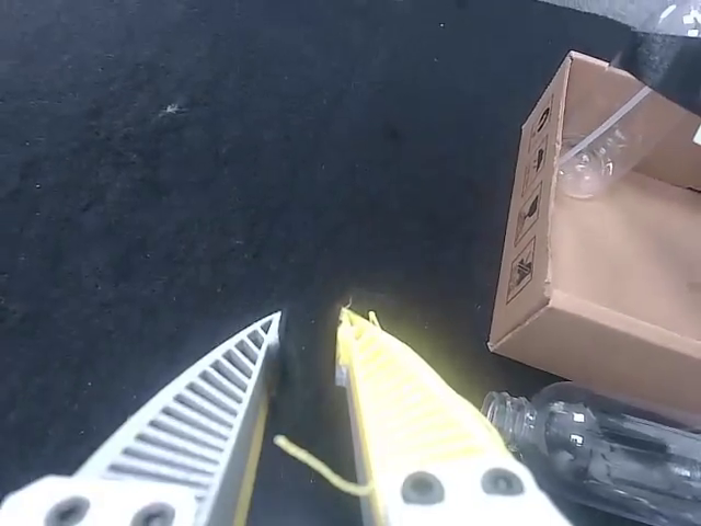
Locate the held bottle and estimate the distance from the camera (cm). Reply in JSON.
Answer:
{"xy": [597, 164], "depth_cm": 26.8}

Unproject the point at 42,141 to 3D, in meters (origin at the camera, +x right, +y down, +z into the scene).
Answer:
(-0.145, -0.055, 0.244)

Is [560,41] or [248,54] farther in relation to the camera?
[560,41]

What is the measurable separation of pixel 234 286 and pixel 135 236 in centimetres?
5.1

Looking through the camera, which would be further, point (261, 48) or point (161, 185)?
point (261, 48)

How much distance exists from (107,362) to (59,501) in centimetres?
13.6

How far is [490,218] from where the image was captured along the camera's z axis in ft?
0.847

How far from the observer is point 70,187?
0.763ft

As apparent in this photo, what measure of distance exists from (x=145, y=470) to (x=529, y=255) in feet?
0.576

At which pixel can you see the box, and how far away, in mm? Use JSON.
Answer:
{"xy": [613, 297], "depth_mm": 241}

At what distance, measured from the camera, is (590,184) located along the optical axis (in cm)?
27.0

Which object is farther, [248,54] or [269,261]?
[248,54]

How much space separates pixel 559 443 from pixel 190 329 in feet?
0.477

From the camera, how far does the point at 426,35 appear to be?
0.338 m

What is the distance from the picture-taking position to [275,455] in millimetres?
184

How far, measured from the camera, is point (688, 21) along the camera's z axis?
7.28 inches

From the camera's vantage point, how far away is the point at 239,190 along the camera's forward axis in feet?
0.805

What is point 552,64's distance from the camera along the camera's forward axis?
1.118 ft

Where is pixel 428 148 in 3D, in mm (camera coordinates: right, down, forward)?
(51, -60, 280)
